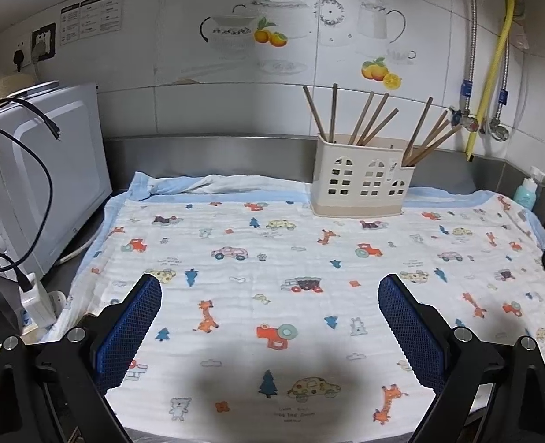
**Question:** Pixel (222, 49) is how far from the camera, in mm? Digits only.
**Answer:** 440

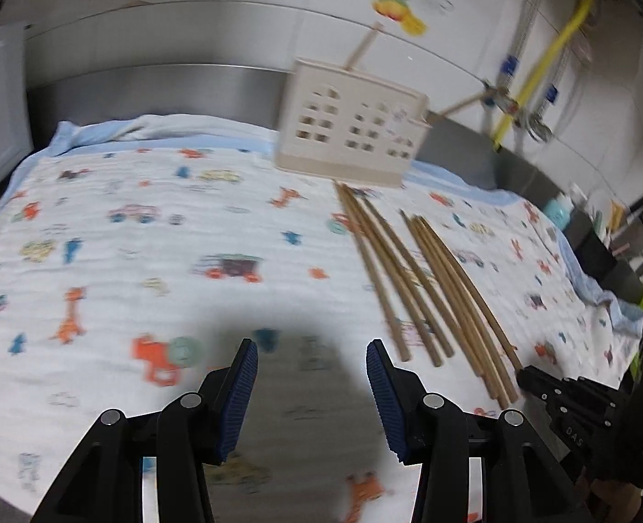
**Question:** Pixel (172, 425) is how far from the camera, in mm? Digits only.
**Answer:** 59

